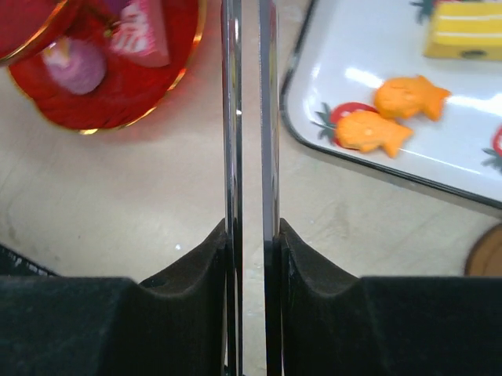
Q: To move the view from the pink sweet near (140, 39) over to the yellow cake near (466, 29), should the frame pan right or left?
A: right
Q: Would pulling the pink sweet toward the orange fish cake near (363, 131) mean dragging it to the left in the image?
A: no
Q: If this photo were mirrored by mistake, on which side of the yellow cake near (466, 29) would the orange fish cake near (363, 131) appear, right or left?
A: right
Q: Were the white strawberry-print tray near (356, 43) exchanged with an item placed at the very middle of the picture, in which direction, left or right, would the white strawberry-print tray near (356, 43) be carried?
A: left
